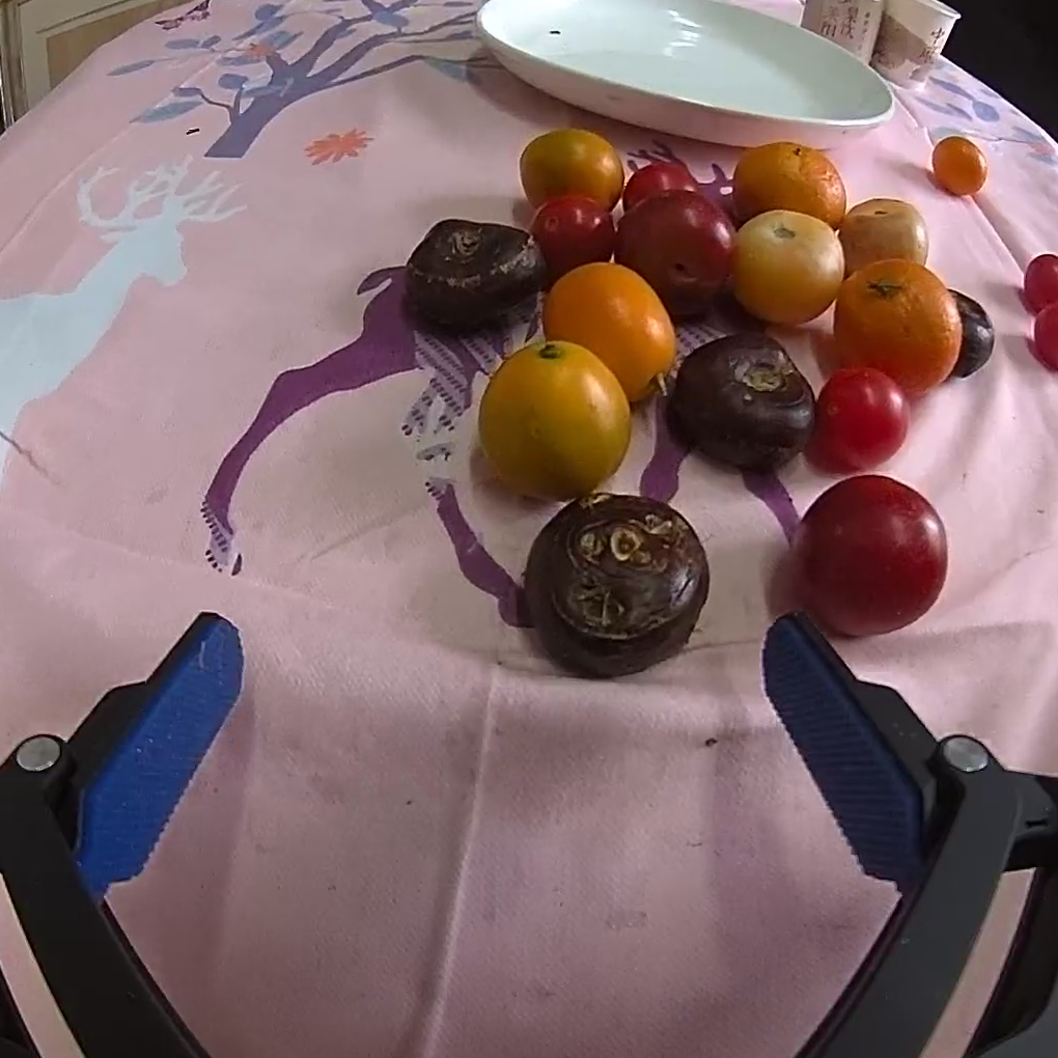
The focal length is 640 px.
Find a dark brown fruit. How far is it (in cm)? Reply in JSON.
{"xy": [616, 572], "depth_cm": 12.8}
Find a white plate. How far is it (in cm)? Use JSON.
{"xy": [692, 65], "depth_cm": 35.3}
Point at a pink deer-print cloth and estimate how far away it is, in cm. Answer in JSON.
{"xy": [444, 871], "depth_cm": 10.7}
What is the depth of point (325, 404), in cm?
18.2
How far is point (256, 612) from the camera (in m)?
0.14
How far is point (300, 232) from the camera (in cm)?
23.2
